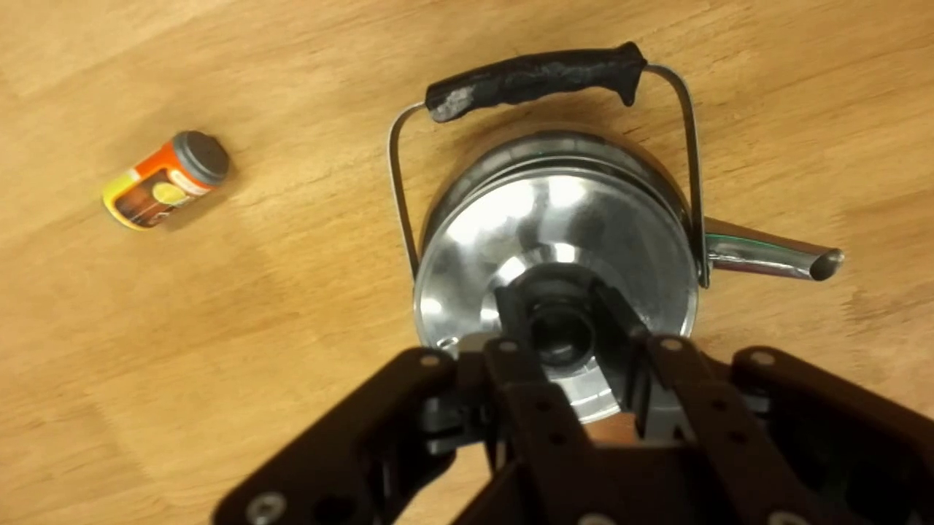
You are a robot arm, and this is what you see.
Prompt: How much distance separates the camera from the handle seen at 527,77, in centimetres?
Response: Estimated at 18.2 cm.

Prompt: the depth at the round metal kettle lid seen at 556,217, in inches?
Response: That's 6.7 in.

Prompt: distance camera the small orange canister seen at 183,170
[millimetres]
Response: 243 mm or so.

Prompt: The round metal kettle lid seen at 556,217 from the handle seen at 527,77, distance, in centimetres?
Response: That's roughly 5.1 cm.

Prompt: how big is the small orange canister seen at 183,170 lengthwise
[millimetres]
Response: Probably 59 mm.

